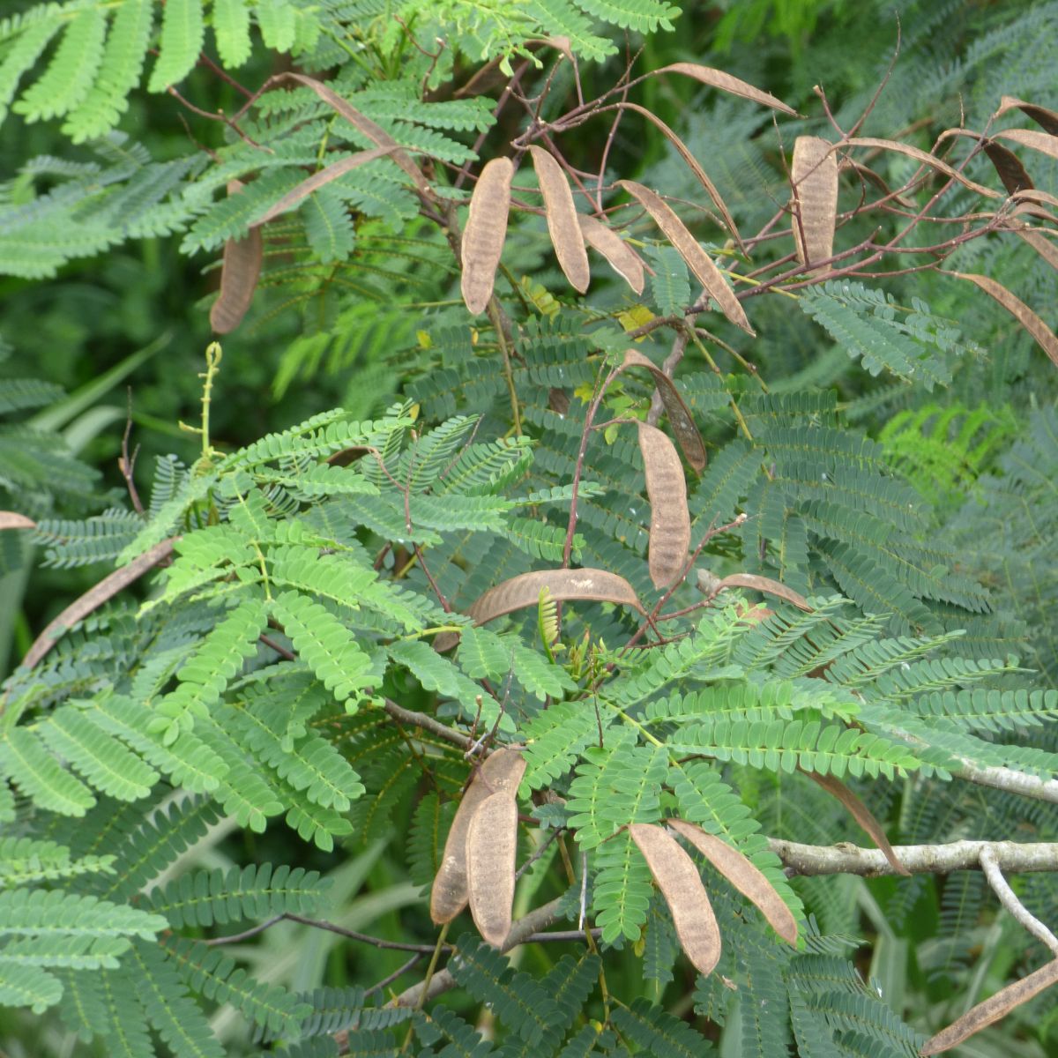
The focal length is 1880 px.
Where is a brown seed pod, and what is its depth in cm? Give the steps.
Position in the image: (455, 843)
Opposite edges: (434, 920), (506, 748)
Span in the image = √((506 − 434)² + (920 − 748)²) = 186 px
Physical span ≈ 9.5 cm
Distance from the camera = focal length × physical span ÷ span in the image = 1880 × 9.5 ÷ 186 = 96.0 cm
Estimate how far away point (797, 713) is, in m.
0.989
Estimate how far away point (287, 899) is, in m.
1.074
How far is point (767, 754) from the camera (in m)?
0.966
